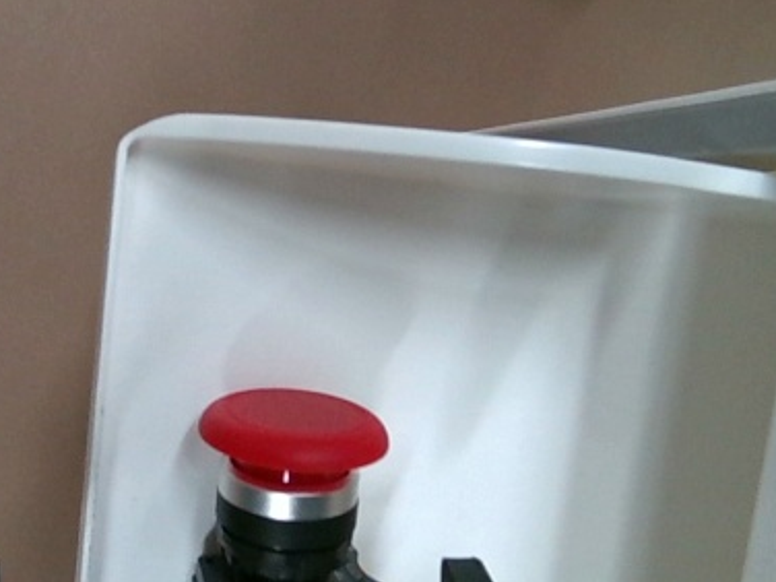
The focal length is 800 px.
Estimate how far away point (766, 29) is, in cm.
38.9
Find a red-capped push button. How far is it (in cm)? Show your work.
Pixel: (289, 438)
Edge pixels: (203, 439), (386, 439)
Size in pixels = 386 - 203 = 183 px
True size ≈ 3.7 cm
Distance from the camera = focal length * true size / size in pixels = 800 * 3.7 / 183 = 16.2 cm
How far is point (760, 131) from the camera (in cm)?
14.4
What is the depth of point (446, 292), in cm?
18.6
